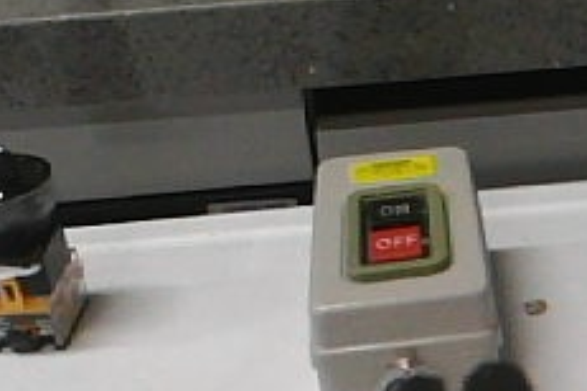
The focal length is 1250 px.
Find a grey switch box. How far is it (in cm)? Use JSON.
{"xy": [402, 300], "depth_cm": 38.1}
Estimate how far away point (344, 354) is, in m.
0.385
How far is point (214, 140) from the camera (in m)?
0.535
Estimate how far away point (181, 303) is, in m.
0.477
